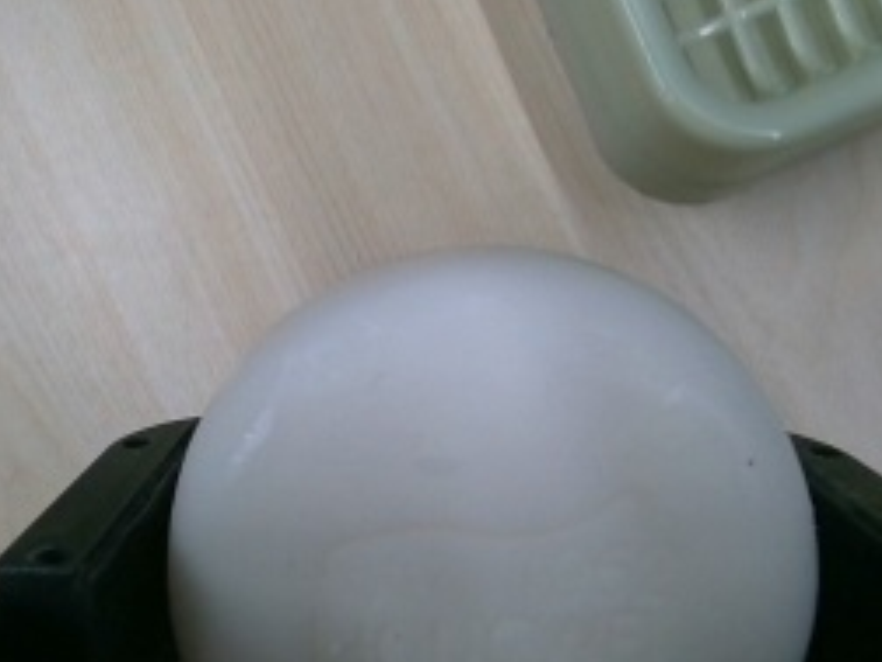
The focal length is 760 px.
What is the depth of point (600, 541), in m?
0.066
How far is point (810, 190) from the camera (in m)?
0.153
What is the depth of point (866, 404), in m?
0.155
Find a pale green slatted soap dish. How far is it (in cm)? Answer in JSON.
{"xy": [827, 54], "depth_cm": 13.6}
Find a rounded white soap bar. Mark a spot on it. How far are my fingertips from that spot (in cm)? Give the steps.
Where the fingertips would meet: pixel (450, 453), depth ≈ 11.2 cm
Rounded white soap bar: pixel (491, 530), depth ≈ 6.6 cm
Forward = object depth − fingertip depth = 6.6 − 11.2 = -4.6 cm
Right of the fingertips ≈ 0.0 cm
Down from the fingertips ≈ 0.4 cm
Total distance = √(forward² + right² + down²) = √((-4.6)² + 0.0² + 0.4²) = 4.6 cm
